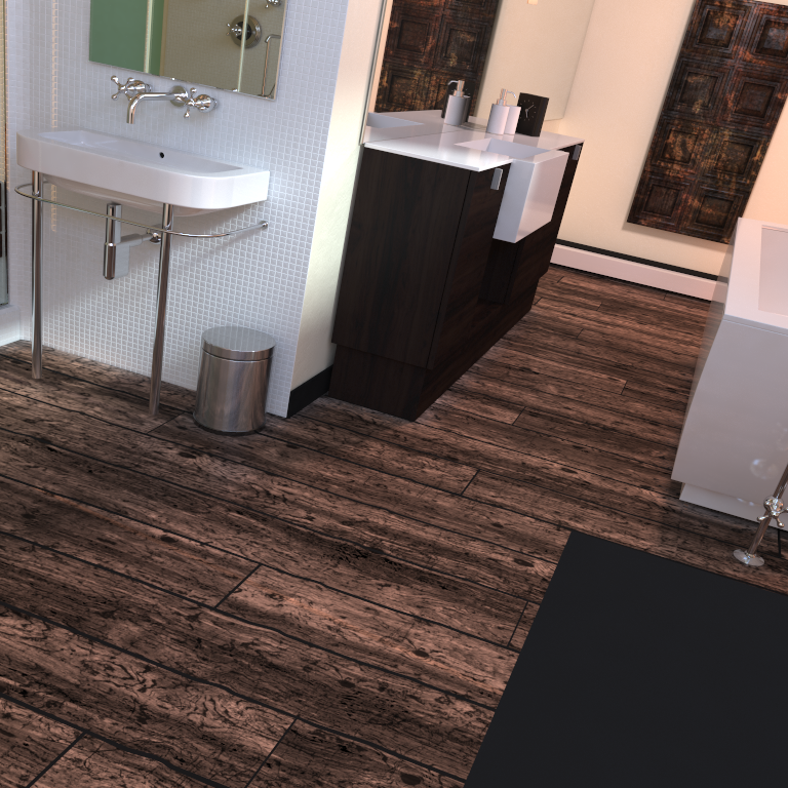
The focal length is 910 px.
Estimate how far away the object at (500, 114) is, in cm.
369.9
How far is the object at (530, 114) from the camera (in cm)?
391.2
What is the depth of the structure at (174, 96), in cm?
249.0
